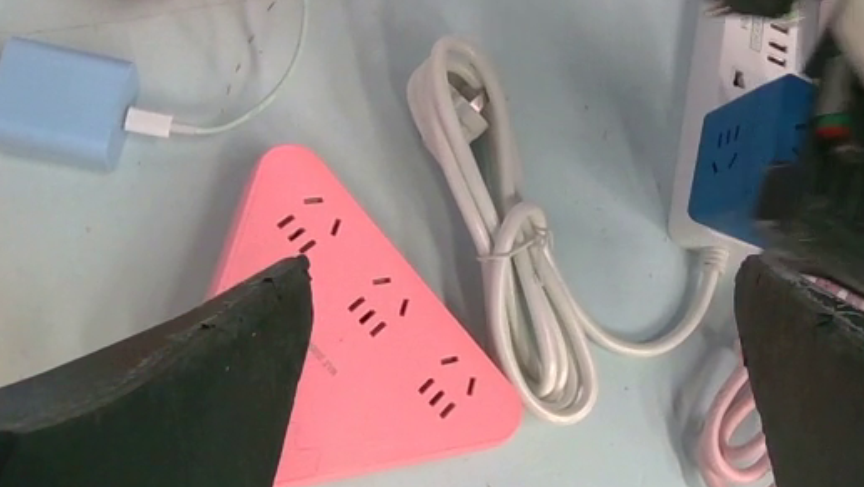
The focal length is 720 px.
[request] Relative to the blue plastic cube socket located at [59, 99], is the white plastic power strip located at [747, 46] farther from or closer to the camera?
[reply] Farther.
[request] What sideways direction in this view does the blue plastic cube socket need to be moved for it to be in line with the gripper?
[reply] Right.
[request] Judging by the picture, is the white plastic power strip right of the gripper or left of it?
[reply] Right.
